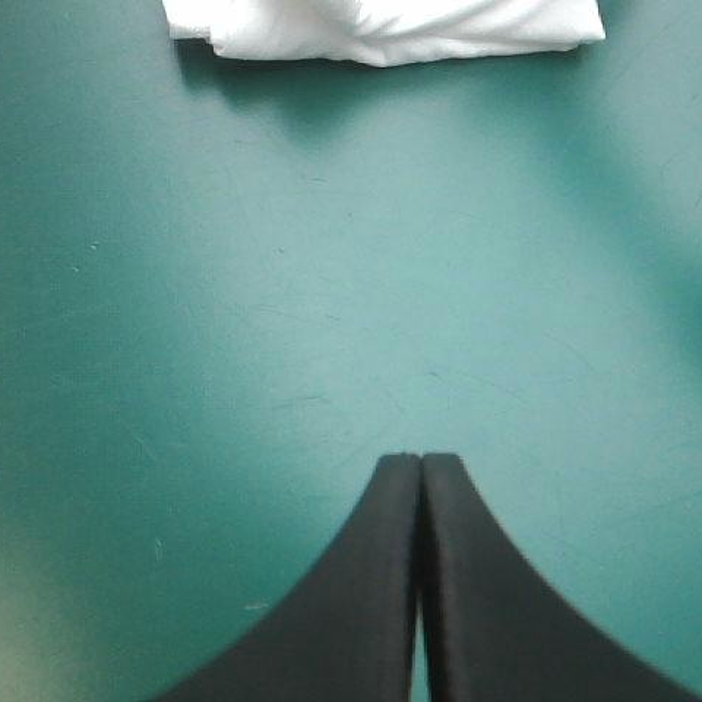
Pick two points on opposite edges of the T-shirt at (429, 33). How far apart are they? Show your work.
Physical span ≈ 23.8 cm
Edge pixels: (170, 33), (604, 33)
Apparent span = 604 − 170 = 434 px
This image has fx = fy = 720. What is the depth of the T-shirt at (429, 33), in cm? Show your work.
Depth = focal length × physical span ÷ apparent span = 720 × 23.8 ÷ 434 = 39.5 cm
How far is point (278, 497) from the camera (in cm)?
33.9
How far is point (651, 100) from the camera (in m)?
0.428
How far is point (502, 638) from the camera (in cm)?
6.8
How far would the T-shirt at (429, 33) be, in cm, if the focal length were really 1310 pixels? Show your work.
Depth = focal length × physical span ÷ apparent span = 1310 × 23.8 ÷ 434 = 71.8 cm
